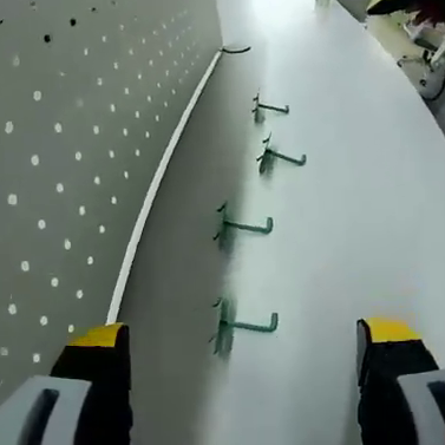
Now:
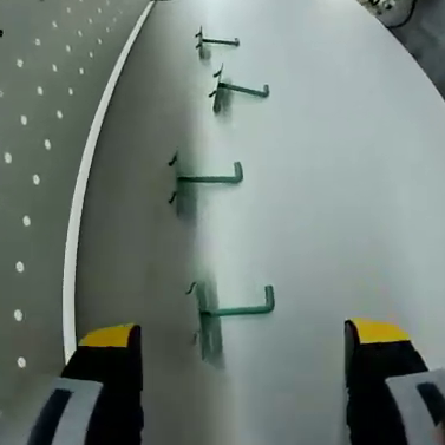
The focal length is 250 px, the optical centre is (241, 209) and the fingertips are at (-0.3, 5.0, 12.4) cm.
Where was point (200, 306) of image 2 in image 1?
[221, 316]
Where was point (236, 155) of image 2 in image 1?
[271, 211]
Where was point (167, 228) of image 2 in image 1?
[208, 257]
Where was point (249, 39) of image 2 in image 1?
[299, 105]
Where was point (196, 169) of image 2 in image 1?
[238, 217]
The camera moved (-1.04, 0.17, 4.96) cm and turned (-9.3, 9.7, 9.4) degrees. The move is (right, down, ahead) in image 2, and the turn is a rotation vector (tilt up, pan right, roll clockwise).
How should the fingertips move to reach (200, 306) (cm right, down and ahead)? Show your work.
Match in image 1: (221, 316)
Lens distortion: too large to triangulate
Estimated depth ≈ 13.1 cm
Right of the camera ≈ -2.3 cm
Down from the camera ≈ 5.4 cm
Offset = (right, down, depth) - fingertips = (-2.3, 5.4, 13.1) - (-0.3, 5.0, 12.4) = (-2.0, 0.4, 0.7) cm
Between the fingers? maybe
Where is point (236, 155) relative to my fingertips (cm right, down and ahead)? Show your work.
Match in image 1: (271, 211)
Lens distortion: small
Corrected for the turn = (271, 211) rotated by (9.3, -9.7, -9.4) degrees = (225, 169)
Disparity in y = 169 - 155 = 14 px
Pixels from centre = 169 - 209 = -40 px
Depth = (focal length * move down - pixels from centre * move ahead) / disparity = (250 * 0.17 - (-40) * 4.96) / 14 = (42.5 - (-198.4)) / 14 = 240.9 / 14 = 17.2 cm
Right of the camera = (x - centre x) * depth / focal length = (236 - 241) * 17.2 / 250 = -0.3 cm
Down from the camera = (y - centre y) * depth / focal length = (155 - 209) * 17.2 / 250 = -3.7 cm
Offset = (right, down, depth) - fingertips = (-0.3, -3.7, 17.2) - (-0.3, 5.0, 12.4) = (0.0, -8.7, 4.8) cm
Between the fingers? no
